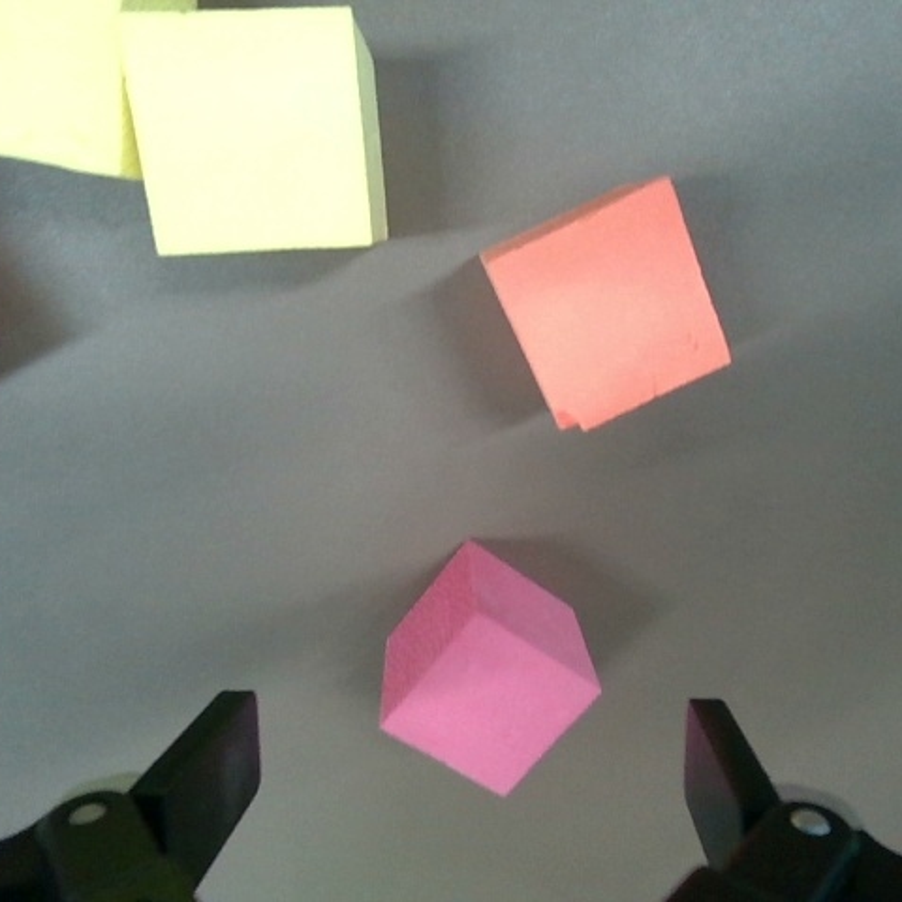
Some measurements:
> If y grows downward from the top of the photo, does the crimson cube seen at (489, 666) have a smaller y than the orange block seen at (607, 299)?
No.
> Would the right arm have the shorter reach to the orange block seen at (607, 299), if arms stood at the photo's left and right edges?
Yes.
